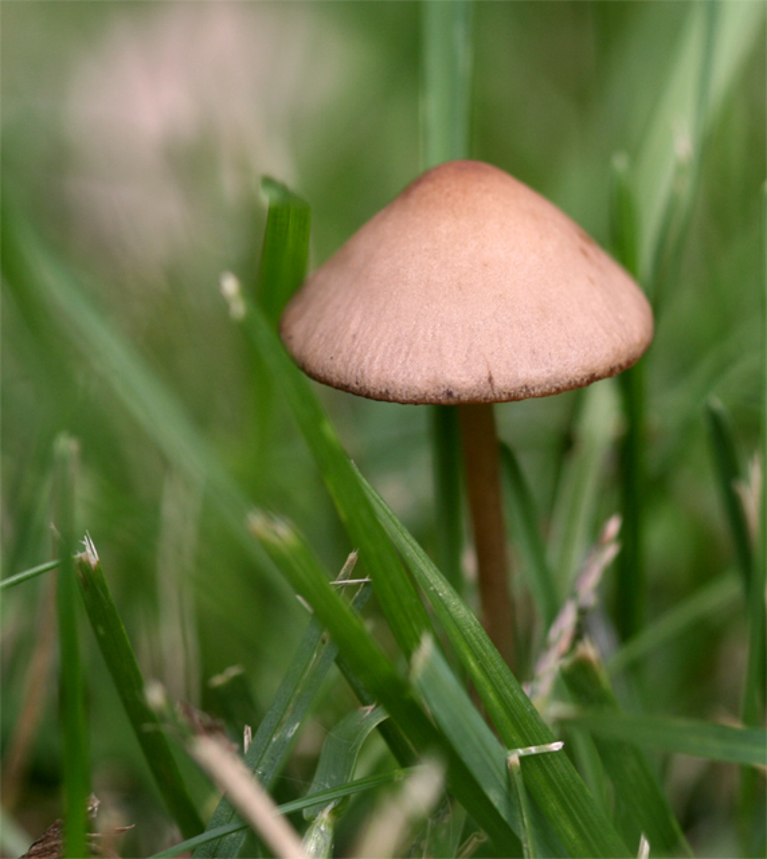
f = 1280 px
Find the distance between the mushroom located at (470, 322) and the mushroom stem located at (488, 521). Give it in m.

0.02 metres

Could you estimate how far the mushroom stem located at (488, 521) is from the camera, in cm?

9 centimetres

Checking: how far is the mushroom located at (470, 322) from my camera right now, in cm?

8 centimetres

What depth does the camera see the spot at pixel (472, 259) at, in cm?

8 centimetres

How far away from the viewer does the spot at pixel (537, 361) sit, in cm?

8 centimetres

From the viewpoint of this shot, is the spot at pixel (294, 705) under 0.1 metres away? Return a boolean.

True

